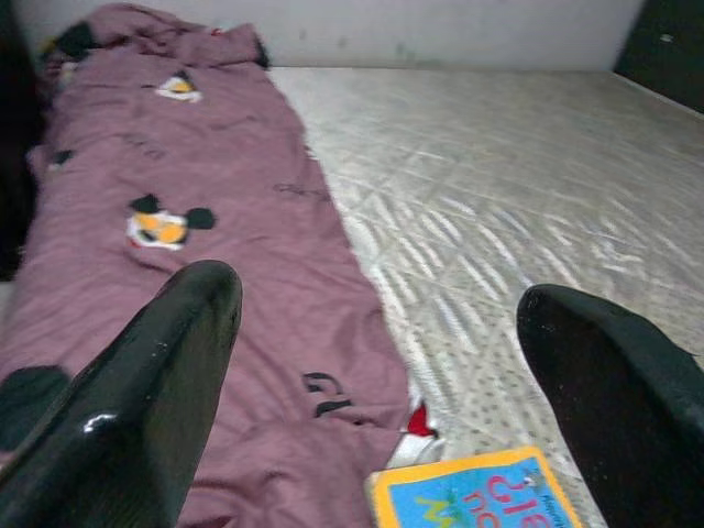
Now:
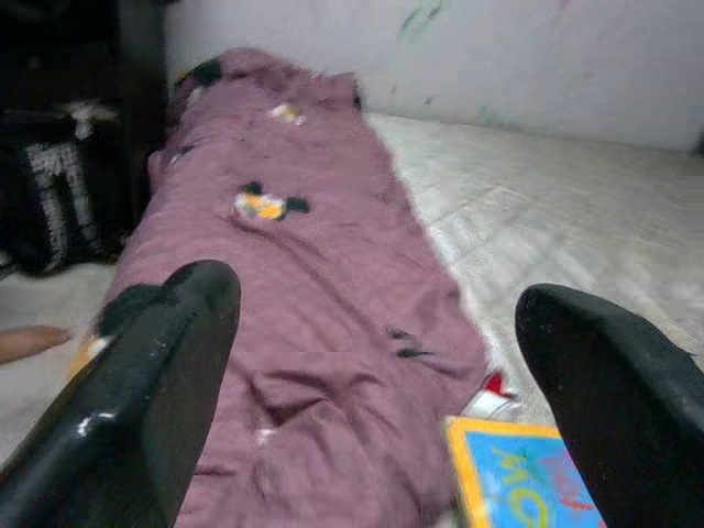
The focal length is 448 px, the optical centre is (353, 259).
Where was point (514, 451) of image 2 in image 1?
[439, 497]
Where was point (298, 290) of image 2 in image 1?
hidden
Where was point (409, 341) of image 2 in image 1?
[327, 392]
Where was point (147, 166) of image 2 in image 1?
[27, 163]
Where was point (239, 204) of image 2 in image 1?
[132, 230]
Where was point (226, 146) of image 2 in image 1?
[110, 148]
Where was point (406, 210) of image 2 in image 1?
[322, 202]
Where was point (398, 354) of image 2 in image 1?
[316, 412]
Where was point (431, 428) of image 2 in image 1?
[353, 503]
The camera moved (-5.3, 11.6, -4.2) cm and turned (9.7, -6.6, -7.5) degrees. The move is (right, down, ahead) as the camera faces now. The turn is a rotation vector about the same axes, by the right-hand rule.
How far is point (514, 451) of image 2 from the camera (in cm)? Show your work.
In image 1: (439, 497)
Lens distortion: small
Corrected for the turn = (439, 497) rotated by (-9.7, 6.6, 7.5) degrees = (465, 628)
Shift in y = 628 - 451 = 177 px
Pixels from centre = 628 - 259 = 369 px
Depth = (focal length * move down - pixels from centre * move ahead) / shift = (448 * 11.6 - 369 * (-4.2)) / 177 = (5196.8 - (-1549.8)) / 177 = 6746.6 / 177 = 38.1 cm
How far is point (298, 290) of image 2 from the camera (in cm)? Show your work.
In image 1: hidden, so can't triangulate
Depth: about 51.9 cm
